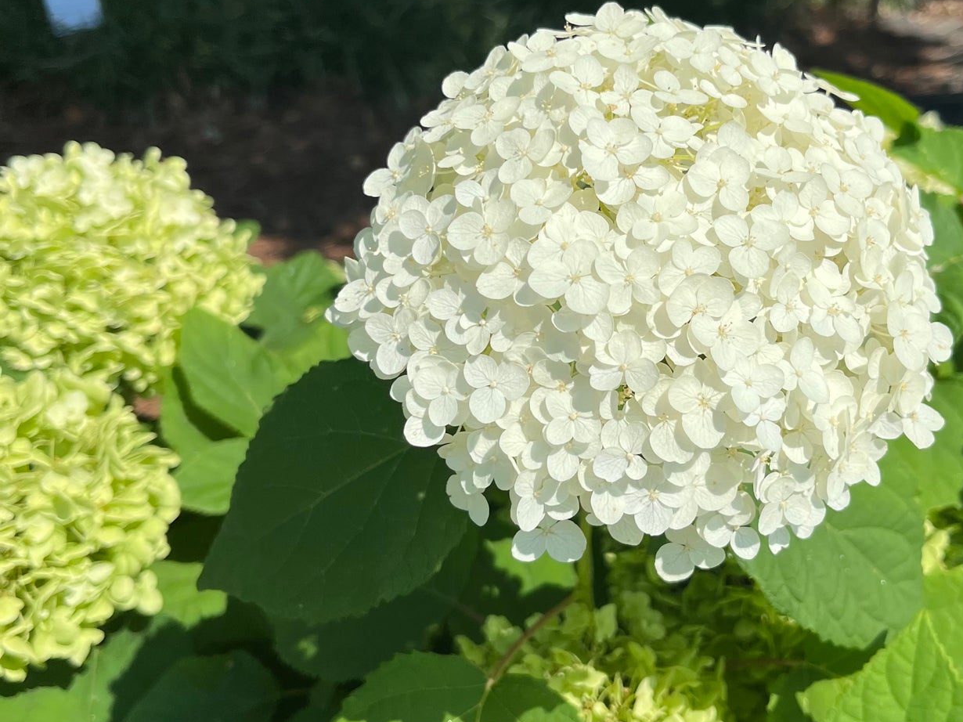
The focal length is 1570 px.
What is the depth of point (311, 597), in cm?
51.5
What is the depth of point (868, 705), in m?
0.49
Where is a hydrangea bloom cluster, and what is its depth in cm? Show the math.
Pixel: (646, 290)
Edges: (369, 192), (928, 389)
Size in pixels = sqrt((928 - 369)**2 + (389 - 192)**2) = 593 px
Real size ~ 17.9 cm
Distance from the camera = focal length * real size / size in pixels = 1570 * 17.9 / 593 = 47.4 cm
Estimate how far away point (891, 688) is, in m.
0.49
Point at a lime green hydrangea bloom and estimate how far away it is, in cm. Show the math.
Pixel: (725, 633)
Edges: (640, 551), (770, 699)
Size in pixels = sqrt((770 - 640)**2 + (699 - 551)**2) = 197 px
Real size ~ 7.3 cm
Distance from the camera = focal length * real size / size in pixels = 1570 * 7.3 / 197 = 58.2 cm
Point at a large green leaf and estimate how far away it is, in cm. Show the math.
Pixel: (333, 503)
Edges: (277, 616), (385, 381)
Size in pixels = sqrt((385 - 277)**2 + (616 - 381)**2) = 259 px
Real size ~ 8.7 cm
Distance from the camera = focal length * real size / size in pixels = 1570 * 8.7 / 259 = 52.7 cm
